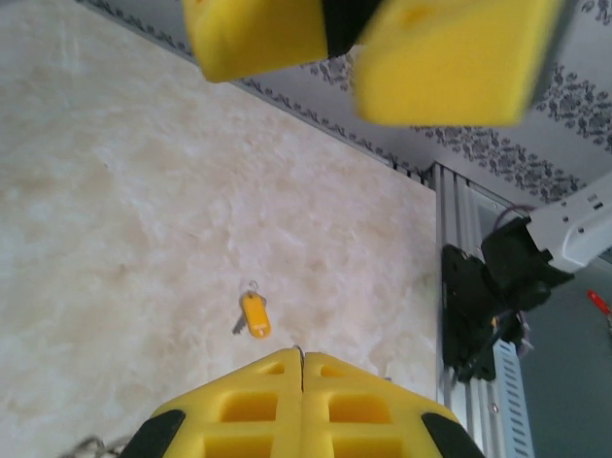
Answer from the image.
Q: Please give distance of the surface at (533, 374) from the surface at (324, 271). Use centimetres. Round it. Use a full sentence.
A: The direct distance between the surface at (533, 374) and the surface at (324, 271) works out to 32 centimetres.
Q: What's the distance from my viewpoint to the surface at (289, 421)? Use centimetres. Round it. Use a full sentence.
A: The camera is separated from the surface at (289, 421) by 6 centimetres.
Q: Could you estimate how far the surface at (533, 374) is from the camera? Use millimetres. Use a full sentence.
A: From where the picture was taken, the surface at (533, 374) is about 505 millimetres away.
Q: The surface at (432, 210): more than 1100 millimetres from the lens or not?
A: Nope
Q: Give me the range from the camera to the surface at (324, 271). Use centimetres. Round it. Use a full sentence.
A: The camera is separated from the surface at (324, 271) by 47 centimetres.
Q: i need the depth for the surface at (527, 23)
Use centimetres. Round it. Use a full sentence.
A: In this image, the depth of the surface at (527, 23) is roughly 7 centimetres.
